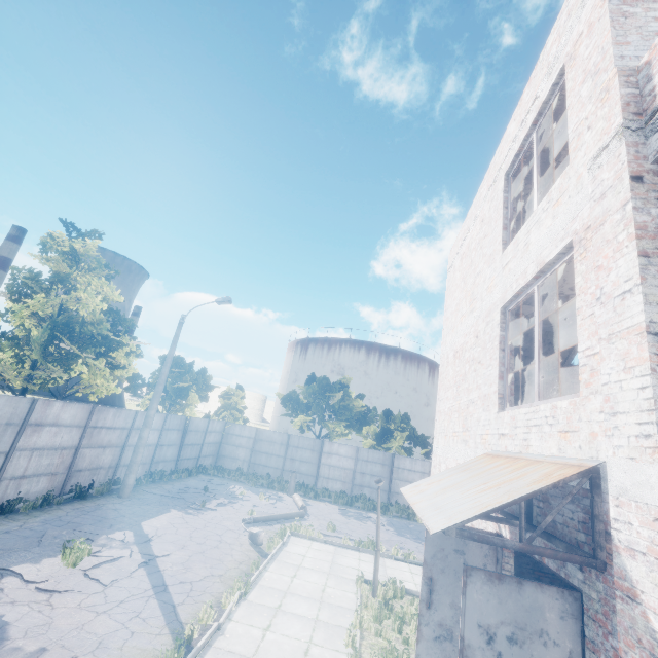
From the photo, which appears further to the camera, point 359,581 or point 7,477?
point 7,477

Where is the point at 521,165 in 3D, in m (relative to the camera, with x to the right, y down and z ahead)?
(4.48, -3.81, 7.65)

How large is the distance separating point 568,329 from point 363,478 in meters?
21.9

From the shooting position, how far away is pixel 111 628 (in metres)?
6.61

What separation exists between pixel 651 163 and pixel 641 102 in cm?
85

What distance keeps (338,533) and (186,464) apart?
12.8 metres

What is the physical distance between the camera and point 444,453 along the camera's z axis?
9984 millimetres

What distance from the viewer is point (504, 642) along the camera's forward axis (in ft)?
11.1

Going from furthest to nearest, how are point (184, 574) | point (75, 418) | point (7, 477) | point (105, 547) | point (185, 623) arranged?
point (75, 418), point (7, 477), point (105, 547), point (184, 574), point (185, 623)

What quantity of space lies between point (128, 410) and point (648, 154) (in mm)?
19863

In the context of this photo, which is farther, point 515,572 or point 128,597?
point 515,572

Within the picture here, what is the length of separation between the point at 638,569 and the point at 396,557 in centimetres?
1324

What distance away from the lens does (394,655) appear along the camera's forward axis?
7141 millimetres

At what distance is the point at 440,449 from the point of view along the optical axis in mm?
10586

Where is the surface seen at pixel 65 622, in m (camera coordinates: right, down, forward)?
(-5.24, 5.83, 6.54)

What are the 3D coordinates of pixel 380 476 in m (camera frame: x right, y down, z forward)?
(4.13, 11.74, 26.17)

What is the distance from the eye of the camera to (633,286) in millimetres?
3041

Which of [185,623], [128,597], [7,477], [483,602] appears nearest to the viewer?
[483,602]

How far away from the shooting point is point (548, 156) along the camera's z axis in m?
7.66

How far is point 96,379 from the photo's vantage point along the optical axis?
2178 cm

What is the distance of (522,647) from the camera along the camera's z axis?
3348 millimetres

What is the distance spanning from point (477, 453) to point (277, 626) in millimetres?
6158

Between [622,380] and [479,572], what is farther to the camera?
[479,572]
